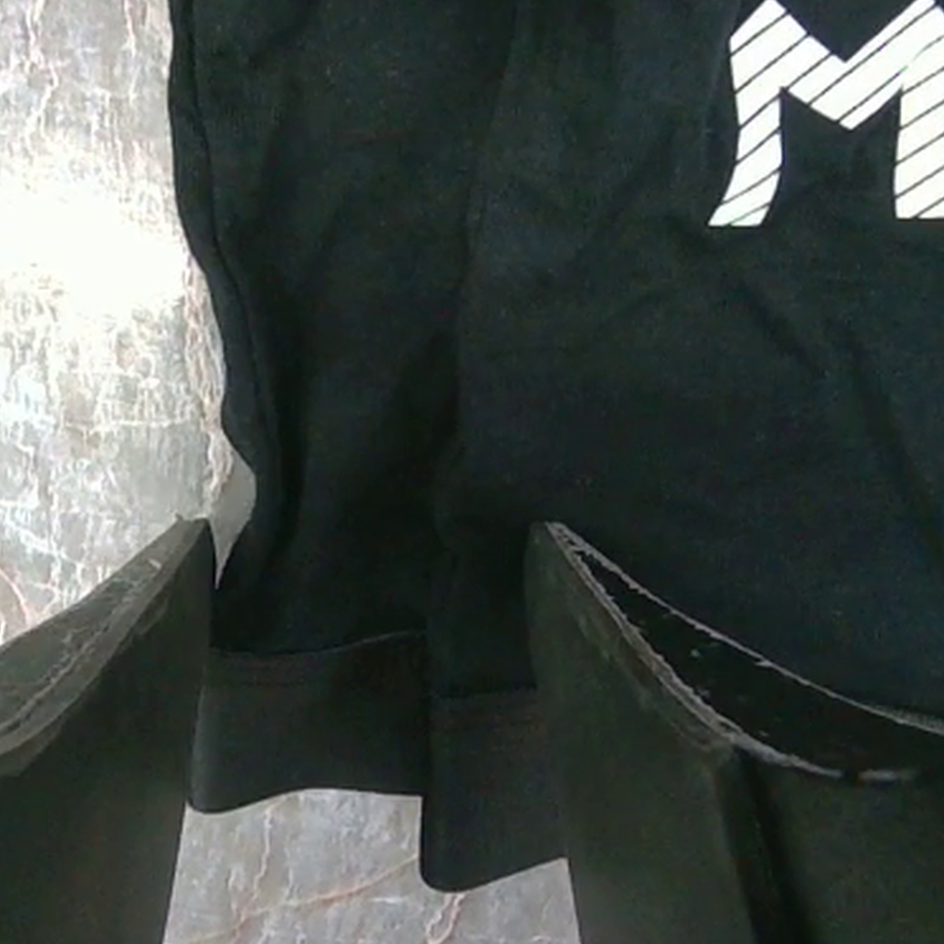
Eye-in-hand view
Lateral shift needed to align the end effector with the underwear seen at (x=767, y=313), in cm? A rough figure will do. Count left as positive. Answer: -6
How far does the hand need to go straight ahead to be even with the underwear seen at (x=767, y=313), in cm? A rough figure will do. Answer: 2
